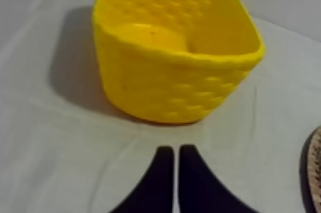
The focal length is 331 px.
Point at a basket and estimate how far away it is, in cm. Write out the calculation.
Location: (175, 72)
Edge pixels: (93, 26), (257, 63)
Span in the image = √((257 - 93)² + (63 - 26)²) = 168 px
Physical span ≈ 17.7 cm
Distance from the camera = focal length · physical span / span in the image = 331 · 17.7 / 168 = 34.9 cm
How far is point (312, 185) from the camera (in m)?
0.371
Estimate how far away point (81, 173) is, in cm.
31.7
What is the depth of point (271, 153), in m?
0.412
